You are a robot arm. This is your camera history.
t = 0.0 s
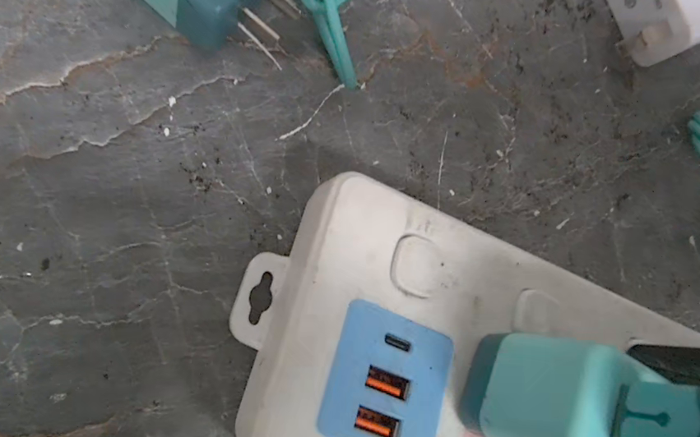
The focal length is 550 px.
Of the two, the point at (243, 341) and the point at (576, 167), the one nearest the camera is the point at (243, 341).
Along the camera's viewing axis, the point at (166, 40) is 7 inches out.
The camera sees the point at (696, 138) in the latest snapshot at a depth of 10 inches.
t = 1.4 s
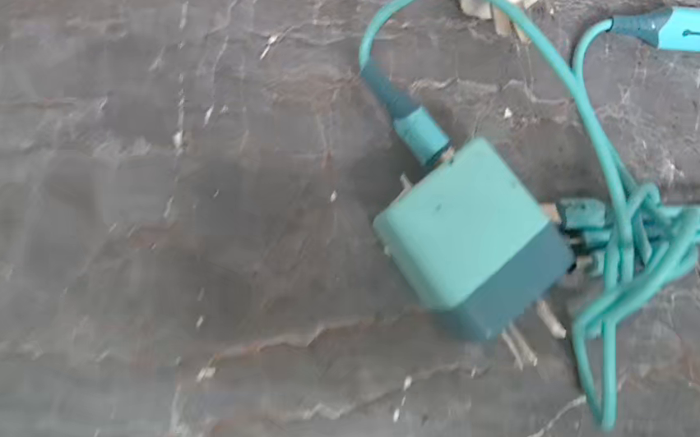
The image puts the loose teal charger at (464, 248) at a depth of 6 inches.
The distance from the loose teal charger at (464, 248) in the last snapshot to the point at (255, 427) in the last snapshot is 3 inches.
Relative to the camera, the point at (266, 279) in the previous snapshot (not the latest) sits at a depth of 7 inches.
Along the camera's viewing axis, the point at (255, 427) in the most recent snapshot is 7 inches out.
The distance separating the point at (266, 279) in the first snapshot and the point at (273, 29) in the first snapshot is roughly 3 inches.
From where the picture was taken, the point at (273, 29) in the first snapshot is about 7 inches away.
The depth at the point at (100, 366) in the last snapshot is 6 inches.
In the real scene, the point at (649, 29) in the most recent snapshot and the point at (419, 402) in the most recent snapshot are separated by 6 inches, point to point.
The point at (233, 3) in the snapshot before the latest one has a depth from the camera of 6 inches.
